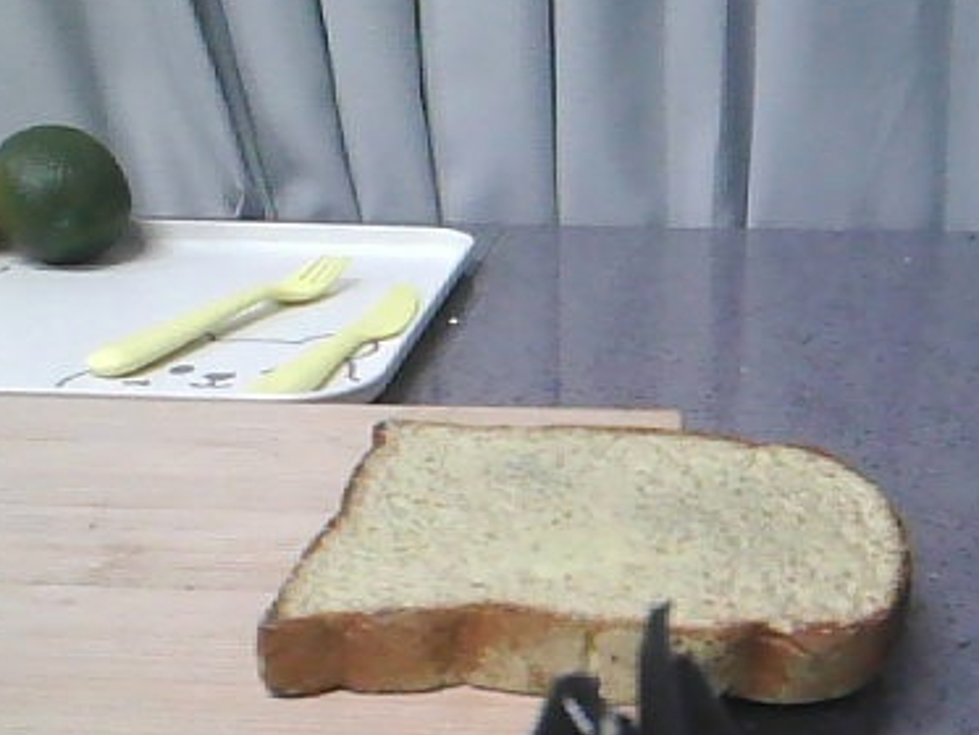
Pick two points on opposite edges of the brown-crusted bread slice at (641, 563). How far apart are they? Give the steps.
Actual size ≈ 14.1 cm
Edge pixels: (299, 556), (908, 570)
Apparent size = sqrt((908 - 299)^2 + (570 - 556)^2) = 609 px
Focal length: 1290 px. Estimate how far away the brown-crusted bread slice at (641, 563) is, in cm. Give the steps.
Distance = focal length * actual size / apparent size = 1290 * 14.1 / 609 = 29.9 cm
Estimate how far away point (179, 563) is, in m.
0.334
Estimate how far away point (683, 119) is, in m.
0.747
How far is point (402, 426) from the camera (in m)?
0.370
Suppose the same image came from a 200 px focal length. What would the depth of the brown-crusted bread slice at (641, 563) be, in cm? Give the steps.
Distance = focal length * actual size / apparent size = 200 * 14.1 / 609 = 4.6 cm
